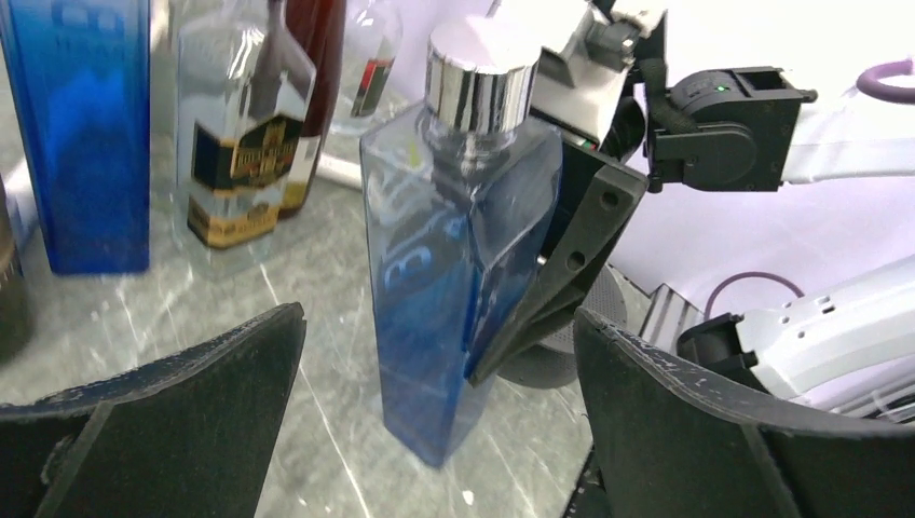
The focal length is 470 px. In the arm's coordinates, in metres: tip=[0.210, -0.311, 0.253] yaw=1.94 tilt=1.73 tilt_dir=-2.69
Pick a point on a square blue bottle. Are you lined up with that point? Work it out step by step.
Square blue bottle: at (74, 40)
Where the gripper would land if lowered straight down: below the image
Offset right in the image ≈ -0.189 m
Offset up in the image ≈ 0.144 m
Image right, in the arm's axes = (cos(yaw), sin(yaw)) = (cos(1.94), sin(1.94)) = (-0.361, 0.933)
Image up, in the arm's axes = (-sin(yaw), cos(yaw)) = (-0.933, -0.361)
Move = offset right × image right + offset up × image up = -0.189 × (-0.361, 0.933) + 0.144 × (-0.933, -0.361) = (-0.066, -0.228) m
Goal = tip + move = (0.210, -0.311) + (-0.066, -0.228) = (0.144, -0.539) m
Distance to move = √((-0.066)² + (-0.228)²) = 0.237 m
Lined up (within 0.02 m)? 0.237 ≥ 0.02, so no
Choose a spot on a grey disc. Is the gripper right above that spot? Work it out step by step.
Grey disc: at (542, 367)
Where the gripper would land if lowered straight down: below the image
Offset right in the image ≈ 0.187 m
Offset up in the image ≈ 0.171 m
Image right, in the arm's axes = (cos(yaw), sin(yaw)) = (cos(1.94), sin(1.94)) = (-0.361, 0.933)
Image up, in the arm's axes = (-sin(yaw), cos(yaw)) = (-0.933, -0.361)
Move = offset right × image right + offset up × image up = 0.187 × (-0.361, 0.933) + 0.171 × (-0.933, -0.361) = (-0.227, 0.113) m
Goal = tip + move = (0.210, -0.311) + (-0.227, 0.113) = (-0.017, -0.198) m
Distance to move = √((-0.227)² + 0.113²) = 0.254 m
Lined up (within 0.02 m)? 0.254 ≥ 0.02, so no
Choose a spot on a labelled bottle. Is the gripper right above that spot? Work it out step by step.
Labelled bottle: at (306, 24)
Where the gripper would land if lowered straight down: below the image
Offset right in the image ≈ -0.106 m
Offset up in the image ≈ 0.265 m
Image right, in the arm's axes = (cos(yaw), sin(yaw)) = (cos(1.94), sin(1.94)) = (-0.361, 0.933)
Image up, in the arm's axes = (-sin(yaw), cos(yaw)) = (-0.933, -0.361)
Move = offset right × image right + offset up × image up = -0.106 × (-0.361, 0.933) + 0.265 × (-0.933, -0.361) = (-0.209, -0.195) m
Goal = tip + move = (0.210, -0.311) + (-0.209, -0.195) = (0.001, -0.506) m
Distance to move = √((-0.209)² + (-0.195)²) = 0.286 m
Lined up (within 0.02 m)? 0.286 ≥ 0.02, so no
